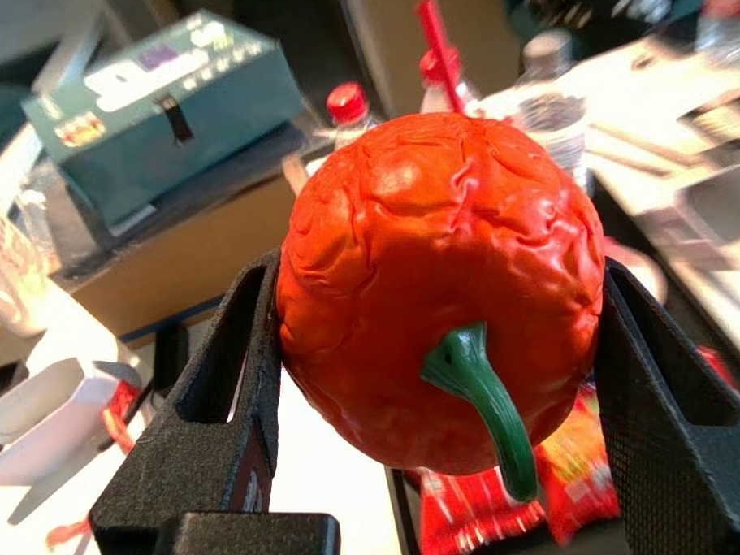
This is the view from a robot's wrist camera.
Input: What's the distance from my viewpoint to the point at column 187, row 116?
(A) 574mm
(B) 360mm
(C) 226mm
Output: A
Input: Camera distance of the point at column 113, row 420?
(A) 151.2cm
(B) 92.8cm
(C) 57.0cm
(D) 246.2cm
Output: C
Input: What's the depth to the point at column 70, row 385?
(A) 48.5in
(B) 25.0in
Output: B
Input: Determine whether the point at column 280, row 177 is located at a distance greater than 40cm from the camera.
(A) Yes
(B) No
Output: A
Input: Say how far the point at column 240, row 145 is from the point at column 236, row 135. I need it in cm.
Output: 1.2cm
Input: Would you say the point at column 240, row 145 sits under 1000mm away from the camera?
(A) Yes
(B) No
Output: A
